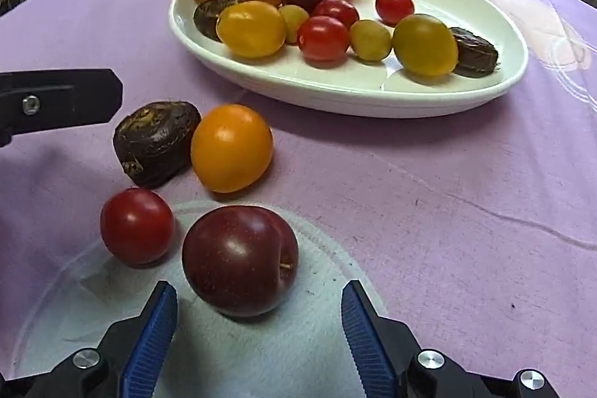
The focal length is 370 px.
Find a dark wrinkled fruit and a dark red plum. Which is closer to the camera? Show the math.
Dark wrinkled fruit: at (156, 143), depth ≈ 15.7 cm
Dark red plum: at (239, 261), depth ≈ 11.2 cm
Depths: 11.2 < 15.7
Answer: dark red plum
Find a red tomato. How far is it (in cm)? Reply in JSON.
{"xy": [136, 226], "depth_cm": 12.9}
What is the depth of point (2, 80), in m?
0.076
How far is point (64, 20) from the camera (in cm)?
30.9
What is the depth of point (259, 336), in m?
0.124
